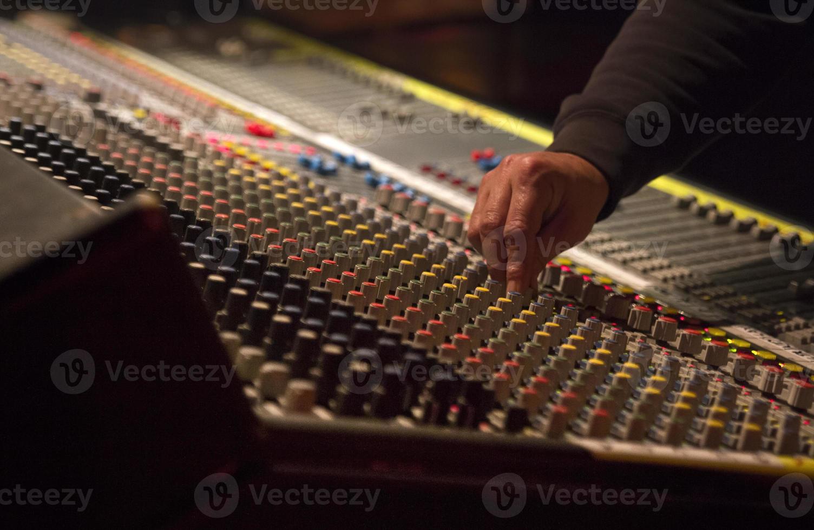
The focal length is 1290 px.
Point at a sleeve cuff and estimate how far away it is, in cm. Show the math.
Position in the image: (604, 152)
Edge pixels: (571, 116), (637, 189)
Apparent size = √((637 - 571)² + (189 - 116)²) = 98 px
Real size ≈ 8.5 cm
Depth = focal length × real size / apparent size = 1290 × 8.5 / 98 = 111.9 cm
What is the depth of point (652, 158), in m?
1.129
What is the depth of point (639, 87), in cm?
113.8
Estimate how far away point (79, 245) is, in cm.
73.3
